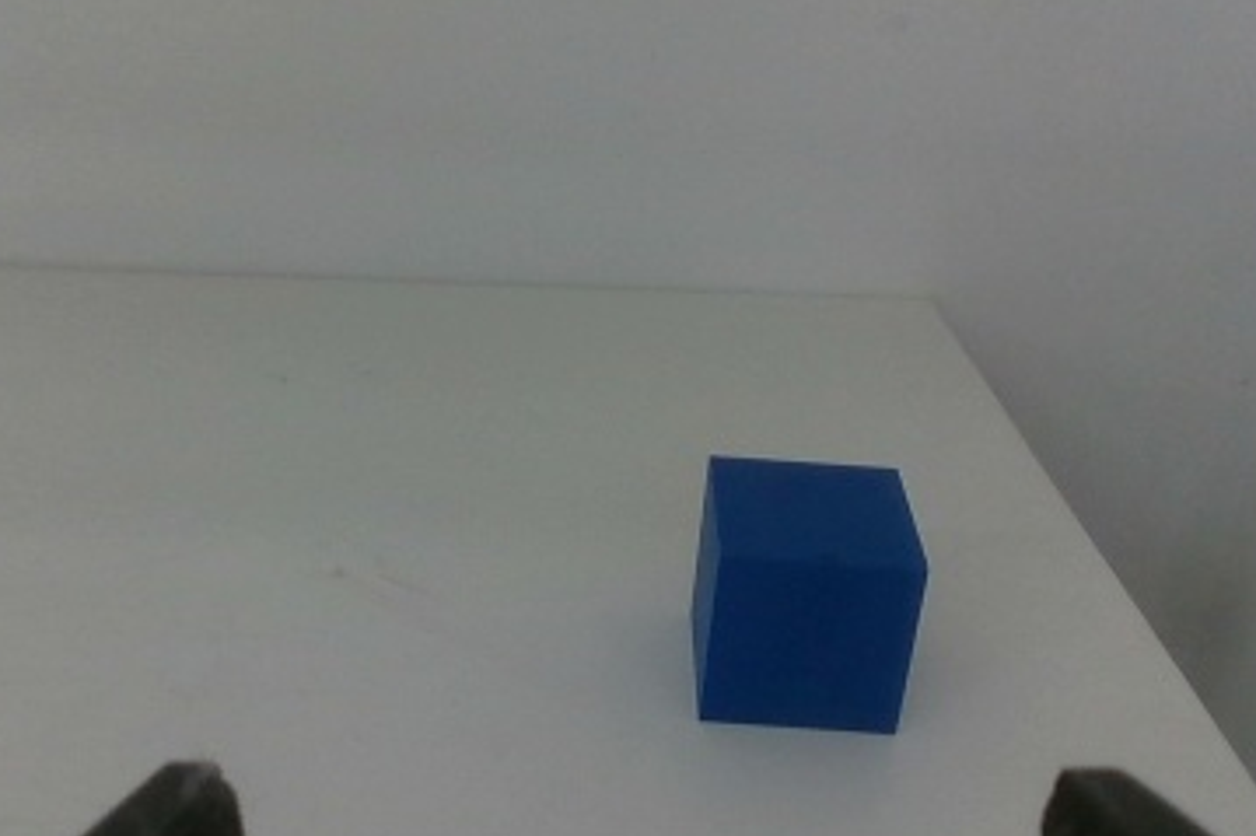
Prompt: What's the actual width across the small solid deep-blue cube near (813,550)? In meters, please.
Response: approx. 0.052m

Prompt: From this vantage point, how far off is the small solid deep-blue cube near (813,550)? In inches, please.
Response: approx. 14.6in

